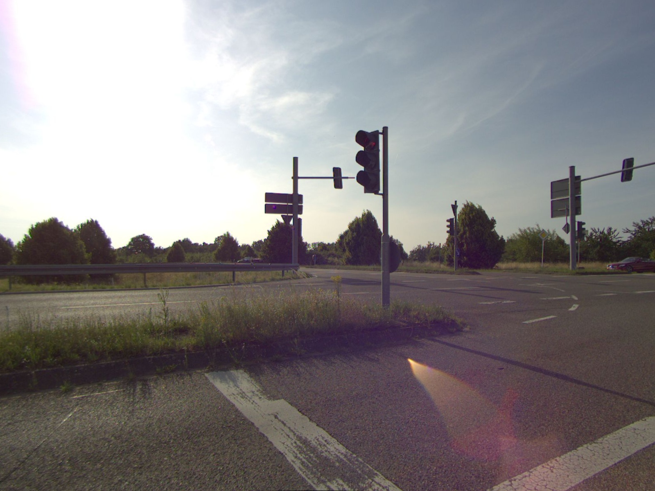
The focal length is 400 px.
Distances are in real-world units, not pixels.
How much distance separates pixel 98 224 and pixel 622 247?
82.0 meters

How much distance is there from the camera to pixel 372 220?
57.1 m

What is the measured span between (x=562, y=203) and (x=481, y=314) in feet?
83.4

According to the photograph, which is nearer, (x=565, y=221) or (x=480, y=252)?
(x=565, y=221)

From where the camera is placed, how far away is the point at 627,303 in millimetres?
11619

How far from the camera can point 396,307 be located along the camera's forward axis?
26.6ft

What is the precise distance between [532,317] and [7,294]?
13.0m

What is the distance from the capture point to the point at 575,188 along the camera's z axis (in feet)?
96.1

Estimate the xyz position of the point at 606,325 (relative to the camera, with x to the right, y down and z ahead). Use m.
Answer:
(5.44, 1.51, 8.04)

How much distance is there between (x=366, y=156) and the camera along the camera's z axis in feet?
25.1

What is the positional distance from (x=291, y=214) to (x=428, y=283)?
462 inches

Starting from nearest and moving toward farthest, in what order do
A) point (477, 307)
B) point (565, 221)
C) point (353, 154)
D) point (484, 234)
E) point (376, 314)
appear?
point (376, 314)
point (353, 154)
point (477, 307)
point (565, 221)
point (484, 234)

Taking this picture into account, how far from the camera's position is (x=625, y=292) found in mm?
14637

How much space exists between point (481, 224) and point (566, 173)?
1749 centimetres

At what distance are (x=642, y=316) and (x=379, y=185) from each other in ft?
22.3

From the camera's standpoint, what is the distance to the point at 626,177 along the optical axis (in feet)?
86.0

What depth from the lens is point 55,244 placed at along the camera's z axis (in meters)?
39.1

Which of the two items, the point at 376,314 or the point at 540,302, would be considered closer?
the point at 376,314

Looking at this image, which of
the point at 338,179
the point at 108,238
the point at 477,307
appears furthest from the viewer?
the point at 108,238

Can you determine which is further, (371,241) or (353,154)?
(371,241)

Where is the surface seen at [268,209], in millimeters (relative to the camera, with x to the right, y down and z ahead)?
(-3765, -2218, 25759)

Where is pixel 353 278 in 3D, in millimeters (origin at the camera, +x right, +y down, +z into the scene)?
(1193, 1462, 18381)

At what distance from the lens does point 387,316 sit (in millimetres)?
7236
